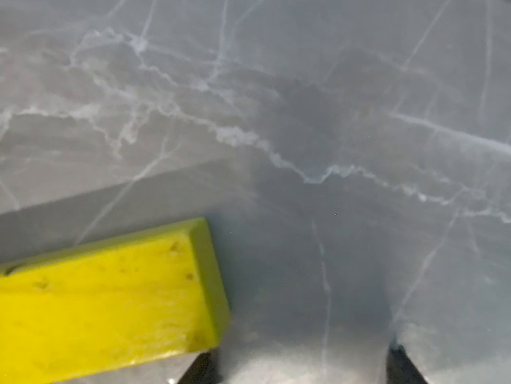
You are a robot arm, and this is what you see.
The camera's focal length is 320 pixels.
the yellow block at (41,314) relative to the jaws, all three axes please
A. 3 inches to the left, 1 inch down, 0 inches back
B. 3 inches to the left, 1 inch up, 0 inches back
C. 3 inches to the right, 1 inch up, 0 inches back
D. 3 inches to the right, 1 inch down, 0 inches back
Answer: B.
